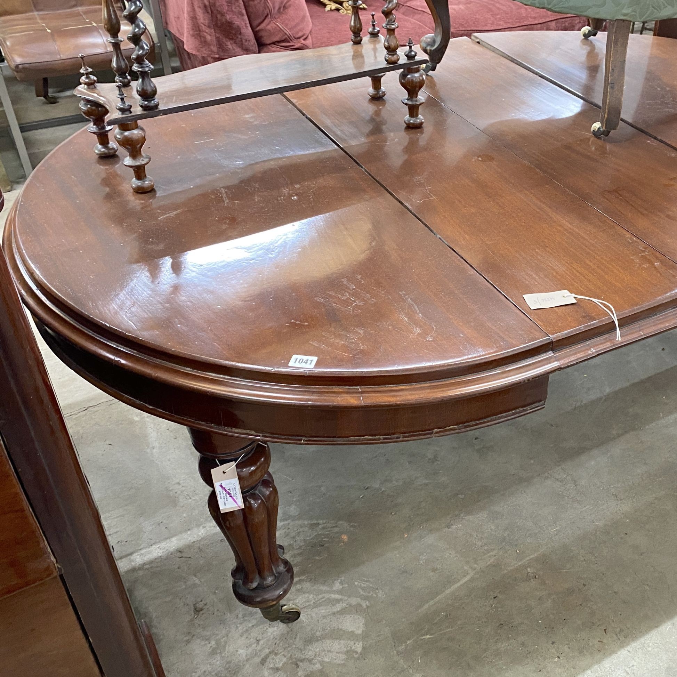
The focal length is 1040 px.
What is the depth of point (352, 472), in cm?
268.9
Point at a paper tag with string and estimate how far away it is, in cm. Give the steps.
Location: (566, 300)
Endpoints: (523, 294), (615, 313)
Size in the image = sqrt((615 - 523)^2 + (313 - 294)^2) = 94 px
Physical size ≈ 16.7 cm
Depth = focal length * physical size / size in the image = 1040 * 16.7 / 94 = 184.8 cm
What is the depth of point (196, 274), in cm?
184.9
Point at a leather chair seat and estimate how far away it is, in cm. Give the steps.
Location: (55, 41)
Endpoints: (0, 44), (129, 43)
Size in the image = sqrt((129 - 0)^2 + (44 - 43)^2) = 129 px
Physical size ≈ 50.2 cm
Depth = focal length * physical size / size in the image = 1040 * 50.2 / 129 = 404.7 cm
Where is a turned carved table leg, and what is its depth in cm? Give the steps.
Location: (249, 523)
Endpoints: (224, 435), (276, 619)
Size in the image = sqrt((276 - 224)^2 + (619 - 435)^2) = 191 px
Physical size ≈ 36.4 cm
Depth = focal length * physical size / size in the image = 1040 * 36.4 / 191 = 198.2 cm
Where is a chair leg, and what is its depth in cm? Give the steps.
Location: (613, 77)
Endpoints: (605, 136), (621, 19)
Size in the image = sqrt((621 - 605)^2 + (136 - 19)^2) = 118 px
Physical size ≈ 26.1 cm
Depth = focal length * physical size / size in the image = 1040 * 26.1 / 118 = 230.0 cm
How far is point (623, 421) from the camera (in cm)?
288.8
